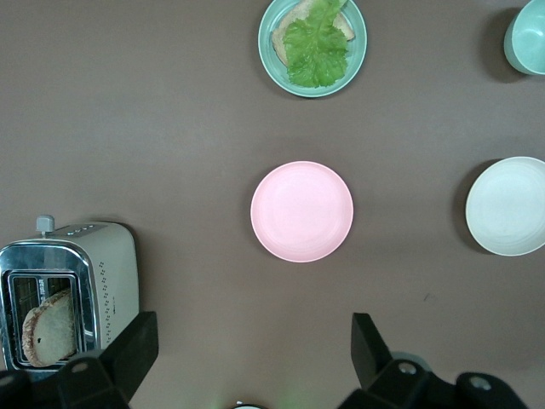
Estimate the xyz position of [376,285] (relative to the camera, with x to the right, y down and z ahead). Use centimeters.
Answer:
(21.3, 16.2, 68.9)

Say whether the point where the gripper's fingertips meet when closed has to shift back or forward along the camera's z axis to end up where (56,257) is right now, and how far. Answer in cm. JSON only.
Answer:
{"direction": "forward", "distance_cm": 33.2}

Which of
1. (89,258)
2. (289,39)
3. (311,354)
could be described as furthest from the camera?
(311,354)

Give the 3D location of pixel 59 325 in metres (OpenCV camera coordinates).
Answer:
(-0.335, 0.183, 0.508)

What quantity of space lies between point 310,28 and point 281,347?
2.066ft

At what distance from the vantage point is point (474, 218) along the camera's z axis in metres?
0.654

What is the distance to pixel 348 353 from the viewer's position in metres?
0.709

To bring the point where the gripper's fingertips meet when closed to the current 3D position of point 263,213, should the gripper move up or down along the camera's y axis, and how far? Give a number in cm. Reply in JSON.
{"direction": "up", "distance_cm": 5.2}

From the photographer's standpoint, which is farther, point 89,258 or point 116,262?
point 116,262

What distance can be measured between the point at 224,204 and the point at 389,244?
0.347 m

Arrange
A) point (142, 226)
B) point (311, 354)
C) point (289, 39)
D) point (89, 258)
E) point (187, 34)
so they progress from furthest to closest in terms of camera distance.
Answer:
point (311, 354), point (142, 226), point (187, 34), point (289, 39), point (89, 258)

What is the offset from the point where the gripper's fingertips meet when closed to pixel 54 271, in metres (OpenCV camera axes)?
(-0.326, 0.034, 0.335)

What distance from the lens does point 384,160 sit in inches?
25.73

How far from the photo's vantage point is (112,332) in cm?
56.0

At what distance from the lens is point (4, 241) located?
66.6 centimetres

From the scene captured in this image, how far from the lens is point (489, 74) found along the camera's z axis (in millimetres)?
632

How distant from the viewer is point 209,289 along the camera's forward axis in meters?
0.686

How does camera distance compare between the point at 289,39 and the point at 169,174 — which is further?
the point at 169,174

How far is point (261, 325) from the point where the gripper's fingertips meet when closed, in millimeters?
567

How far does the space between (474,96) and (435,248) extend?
1.012 feet

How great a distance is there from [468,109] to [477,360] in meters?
0.535

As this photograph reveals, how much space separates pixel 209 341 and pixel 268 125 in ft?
1.529

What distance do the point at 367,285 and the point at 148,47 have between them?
0.637m

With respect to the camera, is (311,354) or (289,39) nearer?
(289,39)

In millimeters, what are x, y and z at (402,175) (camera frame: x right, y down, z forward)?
(254, -64, 658)

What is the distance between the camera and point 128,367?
123 mm

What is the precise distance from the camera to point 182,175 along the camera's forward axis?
652mm
